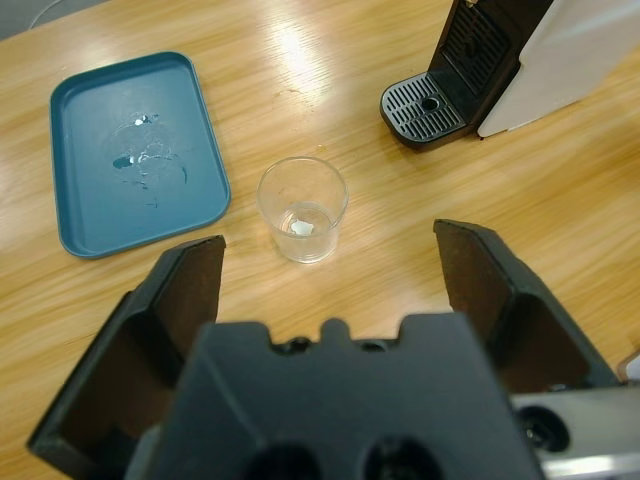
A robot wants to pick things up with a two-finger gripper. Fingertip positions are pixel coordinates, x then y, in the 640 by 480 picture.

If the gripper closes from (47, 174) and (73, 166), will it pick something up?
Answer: Yes

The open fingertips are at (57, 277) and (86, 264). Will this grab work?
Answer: No

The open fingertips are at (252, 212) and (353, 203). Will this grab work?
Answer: Yes

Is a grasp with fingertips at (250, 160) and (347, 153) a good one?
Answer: No

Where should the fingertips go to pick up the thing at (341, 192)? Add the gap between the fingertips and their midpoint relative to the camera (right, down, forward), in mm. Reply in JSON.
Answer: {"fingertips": [[251, 213], [354, 206]], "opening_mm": 90, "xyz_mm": [-20, -43, 259]}

